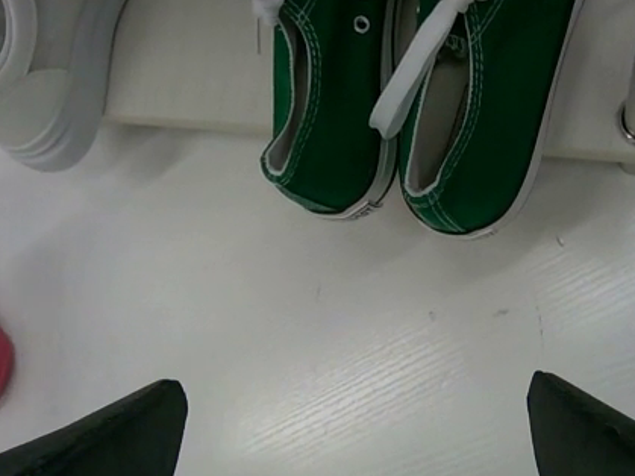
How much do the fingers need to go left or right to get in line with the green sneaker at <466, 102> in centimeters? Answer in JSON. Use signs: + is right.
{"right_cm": 4.8}
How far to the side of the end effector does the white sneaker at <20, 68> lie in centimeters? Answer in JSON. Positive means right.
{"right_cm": -20.0}
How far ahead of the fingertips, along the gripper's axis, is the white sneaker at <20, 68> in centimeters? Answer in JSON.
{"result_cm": 24.9}
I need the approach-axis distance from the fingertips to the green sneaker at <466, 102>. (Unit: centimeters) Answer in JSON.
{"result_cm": 16.9}
